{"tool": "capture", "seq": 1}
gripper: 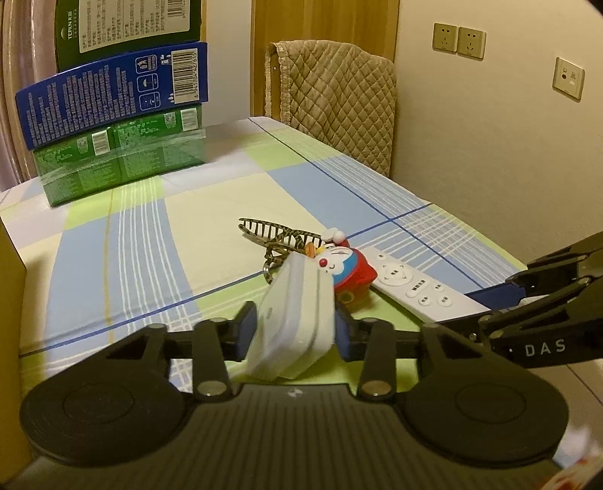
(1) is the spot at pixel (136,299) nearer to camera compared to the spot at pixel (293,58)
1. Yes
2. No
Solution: 1
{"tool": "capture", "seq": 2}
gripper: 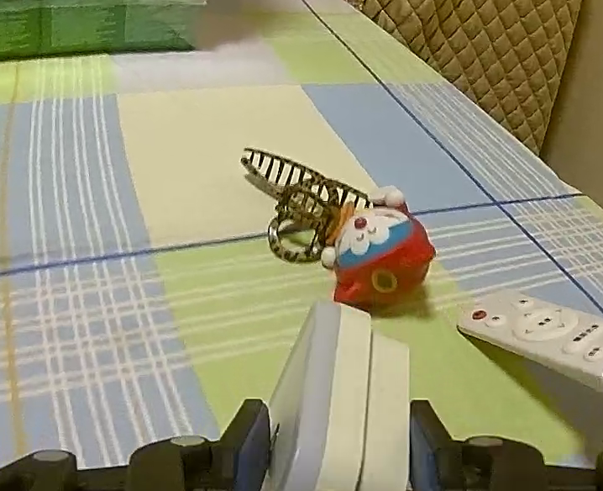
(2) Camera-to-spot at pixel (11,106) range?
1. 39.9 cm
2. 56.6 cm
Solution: 1
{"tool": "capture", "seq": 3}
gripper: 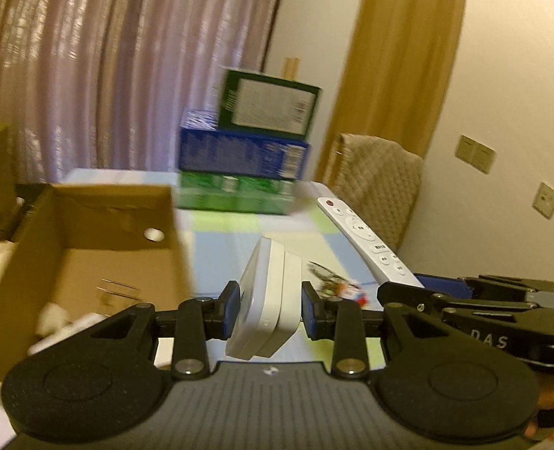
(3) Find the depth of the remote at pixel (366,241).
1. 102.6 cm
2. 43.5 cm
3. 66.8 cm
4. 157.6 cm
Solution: 3
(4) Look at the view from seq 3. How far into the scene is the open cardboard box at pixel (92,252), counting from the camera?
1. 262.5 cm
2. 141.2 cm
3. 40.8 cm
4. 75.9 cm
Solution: 3
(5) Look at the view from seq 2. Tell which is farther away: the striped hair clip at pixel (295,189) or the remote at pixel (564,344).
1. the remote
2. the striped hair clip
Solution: 2
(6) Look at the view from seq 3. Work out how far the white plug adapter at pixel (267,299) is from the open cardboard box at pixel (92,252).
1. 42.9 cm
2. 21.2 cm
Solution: 1
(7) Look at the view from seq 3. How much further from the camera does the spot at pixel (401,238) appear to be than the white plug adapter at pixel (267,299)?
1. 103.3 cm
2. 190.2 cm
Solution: 1
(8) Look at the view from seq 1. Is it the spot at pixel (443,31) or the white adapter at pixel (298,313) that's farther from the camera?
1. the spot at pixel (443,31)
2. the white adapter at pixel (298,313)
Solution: 1
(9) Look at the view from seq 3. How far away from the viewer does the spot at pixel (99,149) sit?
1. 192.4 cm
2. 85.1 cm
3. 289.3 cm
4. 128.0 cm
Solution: 4
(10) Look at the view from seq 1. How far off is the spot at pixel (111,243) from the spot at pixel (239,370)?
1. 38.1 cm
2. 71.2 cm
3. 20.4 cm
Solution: 3
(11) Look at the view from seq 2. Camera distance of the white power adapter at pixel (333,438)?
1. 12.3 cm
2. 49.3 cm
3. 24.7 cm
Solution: 1
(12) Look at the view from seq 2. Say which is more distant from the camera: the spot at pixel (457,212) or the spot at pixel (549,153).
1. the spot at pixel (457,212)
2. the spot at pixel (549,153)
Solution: 2
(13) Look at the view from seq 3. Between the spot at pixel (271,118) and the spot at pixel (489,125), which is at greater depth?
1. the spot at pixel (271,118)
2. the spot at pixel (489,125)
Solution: 2
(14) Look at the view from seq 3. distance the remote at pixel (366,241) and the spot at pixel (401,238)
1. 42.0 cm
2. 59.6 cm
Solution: 2
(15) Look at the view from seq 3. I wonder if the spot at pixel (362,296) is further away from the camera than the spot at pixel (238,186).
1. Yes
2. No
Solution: 2
